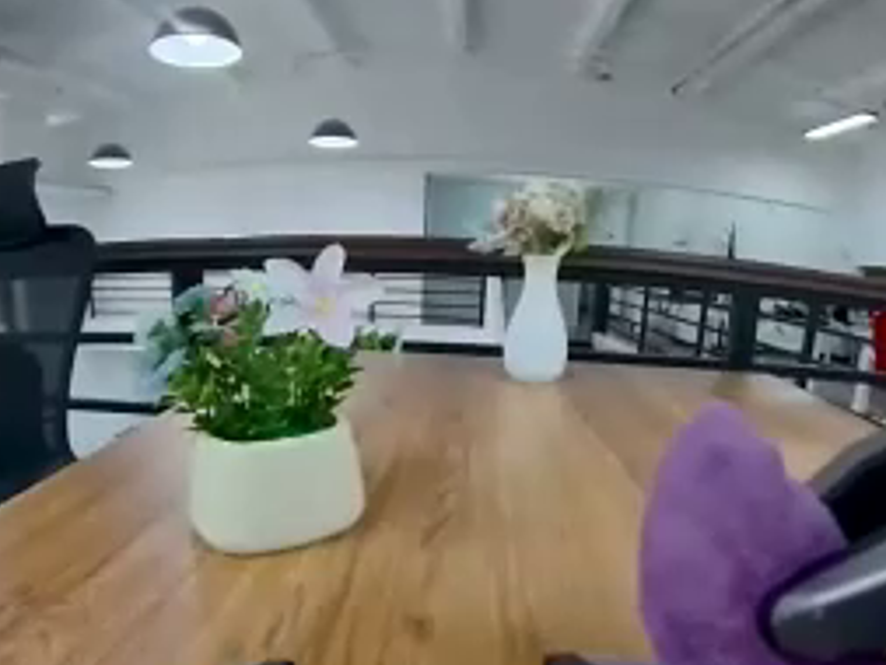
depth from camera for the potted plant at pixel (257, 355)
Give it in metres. 0.324 m.
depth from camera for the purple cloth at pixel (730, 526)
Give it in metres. 0.153 m.
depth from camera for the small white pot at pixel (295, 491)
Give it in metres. 0.350 m.
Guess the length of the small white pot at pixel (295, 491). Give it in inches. 4.7 in.
